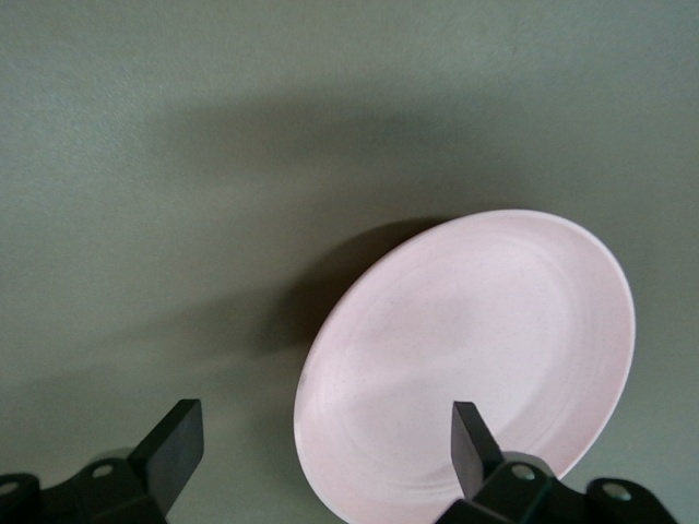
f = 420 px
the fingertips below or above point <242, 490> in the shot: above
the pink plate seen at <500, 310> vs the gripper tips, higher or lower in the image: higher
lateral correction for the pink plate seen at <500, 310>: right
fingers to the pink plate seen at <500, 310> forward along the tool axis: 3.2 in
